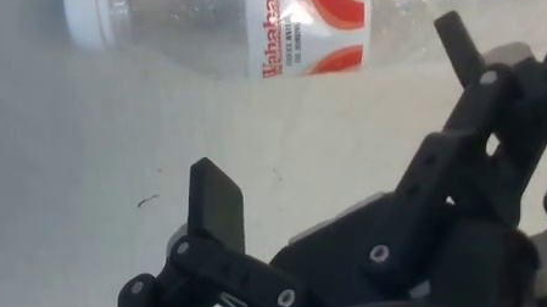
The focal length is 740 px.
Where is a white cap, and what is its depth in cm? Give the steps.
Pixel: (87, 7)
Edge pixels: (66, 13), (109, 9)
Apparent size = sqrt((109 - 66)^2 + (13 - 9)^2) = 43 px
Real size: about 1.7 cm
Depth = focal length * real size / apparent size = 740 * 1.7 / 43 = 29.3 cm
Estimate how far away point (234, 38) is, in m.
0.295
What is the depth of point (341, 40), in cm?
29.6
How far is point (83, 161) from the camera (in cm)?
41.2
